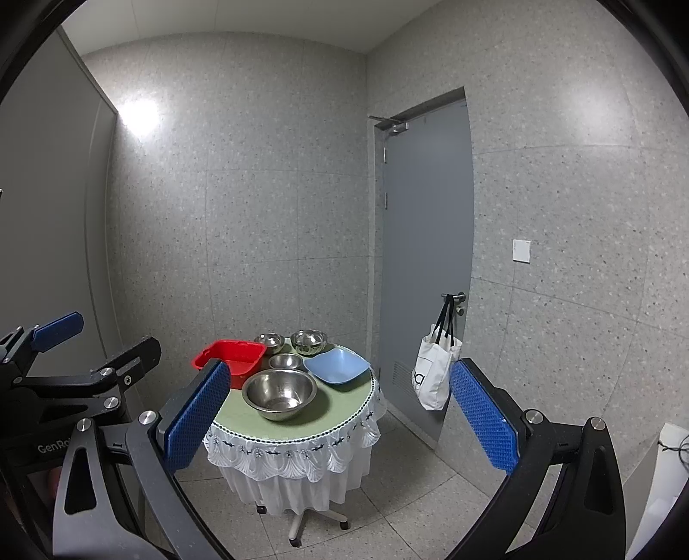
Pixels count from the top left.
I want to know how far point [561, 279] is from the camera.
67 centimeters

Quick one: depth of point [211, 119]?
115 centimeters

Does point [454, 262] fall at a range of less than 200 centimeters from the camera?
Yes

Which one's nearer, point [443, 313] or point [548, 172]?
Point [548, 172]

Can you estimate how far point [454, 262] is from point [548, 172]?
66 centimeters

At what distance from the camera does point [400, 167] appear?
151 centimeters

